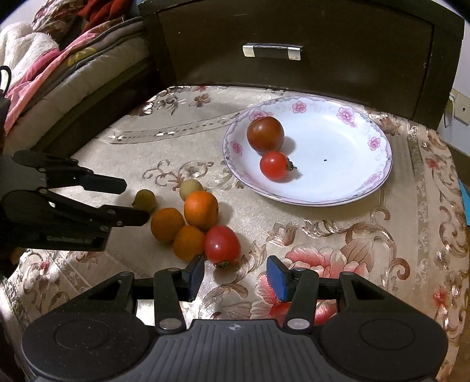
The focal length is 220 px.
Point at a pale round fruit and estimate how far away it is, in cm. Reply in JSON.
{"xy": [190, 186], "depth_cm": 21.3}
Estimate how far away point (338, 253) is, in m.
0.164
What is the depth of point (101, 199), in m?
0.251
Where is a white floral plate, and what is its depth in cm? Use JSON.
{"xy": [338, 150], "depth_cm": 22.0}
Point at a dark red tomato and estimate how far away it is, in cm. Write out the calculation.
Location: (265, 133)
Endpoints: (247, 140), (283, 129)
Span in the image = √((283 − 247)² + (140 − 129)²) = 38 px
Real span ≈ 3.9 cm
Distance from the camera = focal length × real span / span in the image = 220 × 3.9 / 38 = 22.6 cm
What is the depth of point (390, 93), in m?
0.217
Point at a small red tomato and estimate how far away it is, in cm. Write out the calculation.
Location: (222, 248)
Endpoints: (222, 225), (222, 267)
Span in the image = 267 − 225 = 42 px
Real span ≈ 3.4 cm
Distance from the camera = focal length × real span / span in the image = 220 × 3.4 / 42 = 17.8 cm
